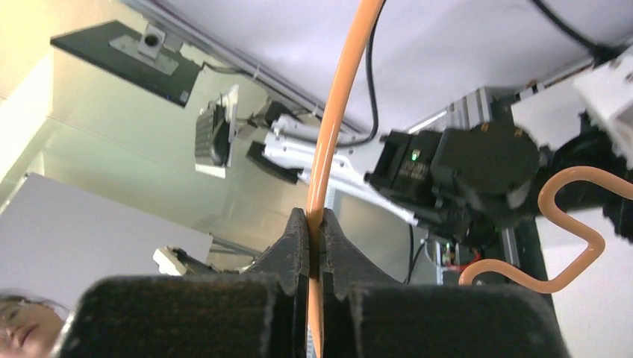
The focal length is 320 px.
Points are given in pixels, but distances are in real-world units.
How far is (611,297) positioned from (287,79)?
651mm

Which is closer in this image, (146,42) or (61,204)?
(146,42)

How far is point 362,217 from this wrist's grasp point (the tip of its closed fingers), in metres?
0.664

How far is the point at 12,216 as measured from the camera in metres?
1.577

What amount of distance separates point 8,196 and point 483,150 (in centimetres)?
216.6

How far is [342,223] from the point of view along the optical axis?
85.7 centimetres

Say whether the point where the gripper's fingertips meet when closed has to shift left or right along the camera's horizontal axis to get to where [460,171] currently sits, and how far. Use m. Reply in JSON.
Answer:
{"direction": "right", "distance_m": 0.104}

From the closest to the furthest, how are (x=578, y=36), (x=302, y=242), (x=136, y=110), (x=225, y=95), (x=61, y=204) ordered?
(x=302, y=242) < (x=578, y=36) < (x=225, y=95) < (x=136, y=110) < (x=61, y=204)

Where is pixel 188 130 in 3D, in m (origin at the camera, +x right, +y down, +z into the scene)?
(-0.534, -0.197, 1.311)

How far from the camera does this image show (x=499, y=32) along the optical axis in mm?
555

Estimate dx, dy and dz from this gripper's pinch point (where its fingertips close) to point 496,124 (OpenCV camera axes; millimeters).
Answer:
(130, -56, 82)

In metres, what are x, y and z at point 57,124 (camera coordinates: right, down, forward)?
(-1.122, -0.236, 1.361)

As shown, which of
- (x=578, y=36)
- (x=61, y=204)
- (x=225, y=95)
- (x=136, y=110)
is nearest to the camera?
(x=578, y=36)

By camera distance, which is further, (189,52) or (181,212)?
(181,212)

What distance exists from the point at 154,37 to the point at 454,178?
64.7cm

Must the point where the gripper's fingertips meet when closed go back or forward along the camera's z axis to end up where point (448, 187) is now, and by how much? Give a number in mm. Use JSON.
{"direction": "forward", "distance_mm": 121}

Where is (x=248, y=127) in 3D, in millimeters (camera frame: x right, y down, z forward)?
(-186, -136, 843)

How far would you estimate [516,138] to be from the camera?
0.221 meters

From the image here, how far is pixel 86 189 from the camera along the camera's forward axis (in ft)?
5.957

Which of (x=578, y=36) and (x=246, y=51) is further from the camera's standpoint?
(x=246, y=51)

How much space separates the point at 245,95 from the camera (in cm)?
76.1

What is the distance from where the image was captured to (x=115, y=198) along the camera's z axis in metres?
1.898

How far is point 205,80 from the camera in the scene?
77.7 cm

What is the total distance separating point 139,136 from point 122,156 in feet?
0.715

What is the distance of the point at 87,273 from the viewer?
1.666m

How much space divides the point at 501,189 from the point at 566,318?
0.308 meters

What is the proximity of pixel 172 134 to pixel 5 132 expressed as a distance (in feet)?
2.689
